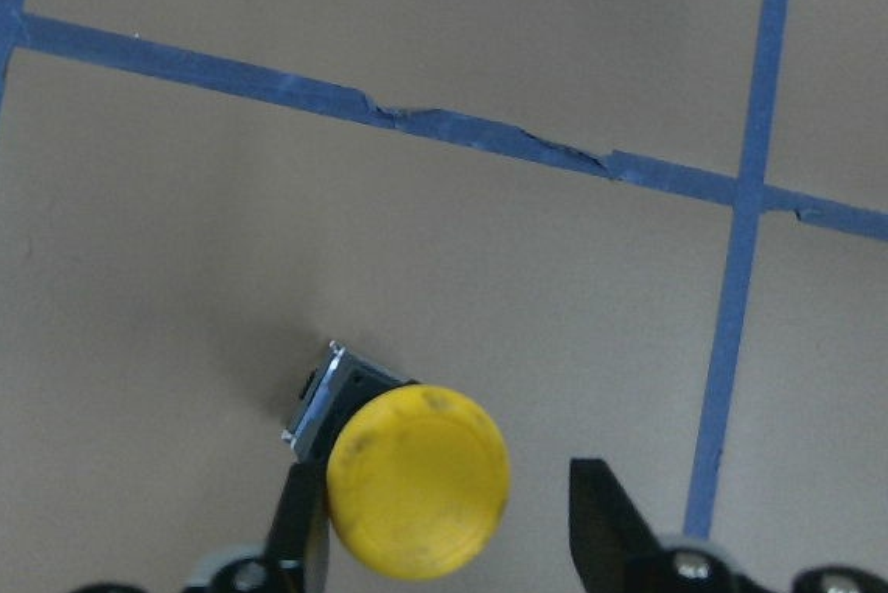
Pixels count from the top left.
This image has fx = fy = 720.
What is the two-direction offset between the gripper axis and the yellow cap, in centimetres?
Left by 0.7 cm, up by 1.6 cm.
